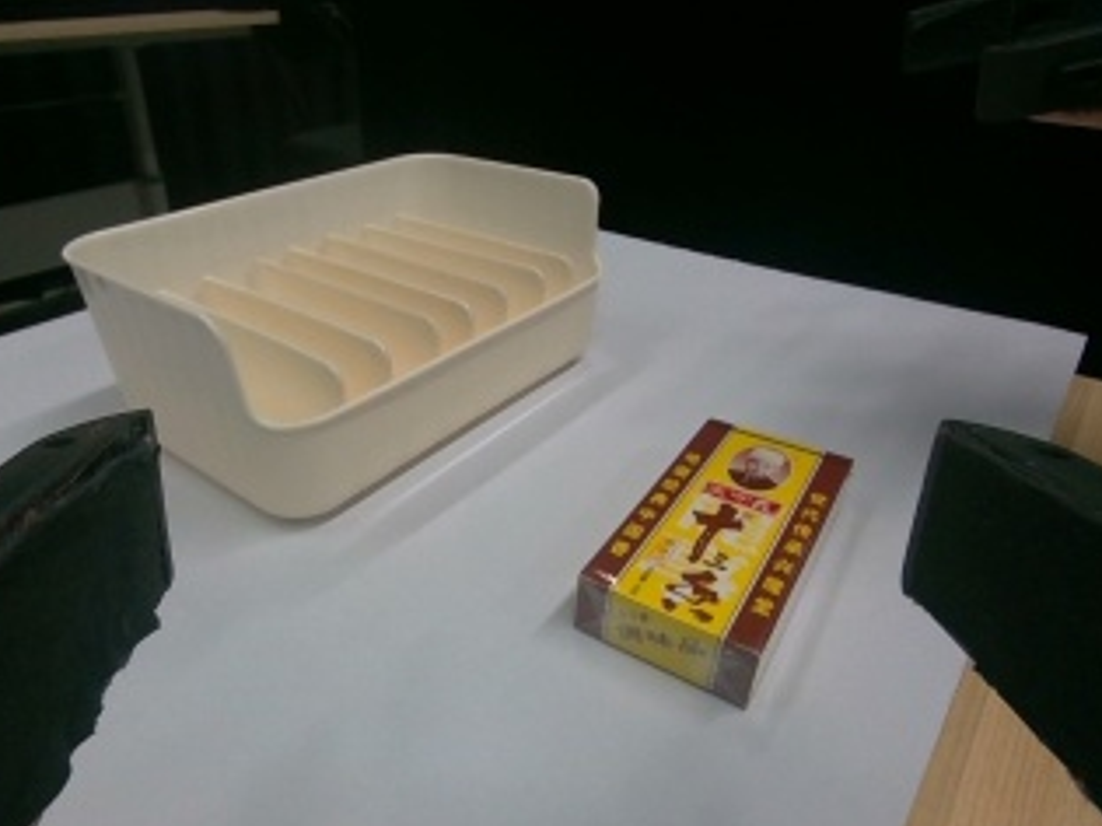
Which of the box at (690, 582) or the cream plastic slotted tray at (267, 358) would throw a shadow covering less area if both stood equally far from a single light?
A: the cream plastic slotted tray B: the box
B

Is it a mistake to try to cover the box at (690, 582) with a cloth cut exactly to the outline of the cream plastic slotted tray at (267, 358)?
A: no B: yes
A

